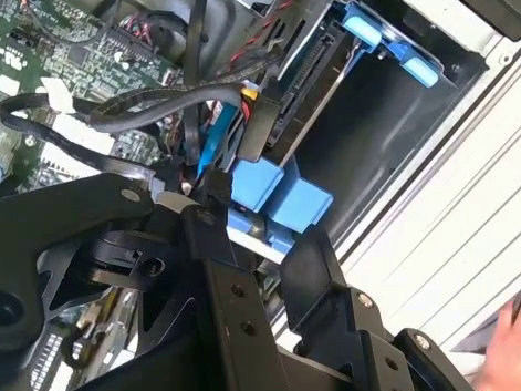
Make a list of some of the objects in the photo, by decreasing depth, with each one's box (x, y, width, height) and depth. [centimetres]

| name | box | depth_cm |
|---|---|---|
| black cable | [136, 11, 52, 28] | 28.8 |
| blue plastic drive bracket | [265, 157, 68, 77] | 22.0 |
| black cable | [73, 97, 96, 57] | 21.6 |
| blue plastic drive bracket | [231, 157, 53, 56] | 21.3 |
| blue plastic drive bracket | [387, 42, 52, 46] | 18.1 |
| blue plastic drive bracket | [342, 2, 41, 52] | 17.3 |
| black cable | [90, 84, 151, 49] | 14.1 |

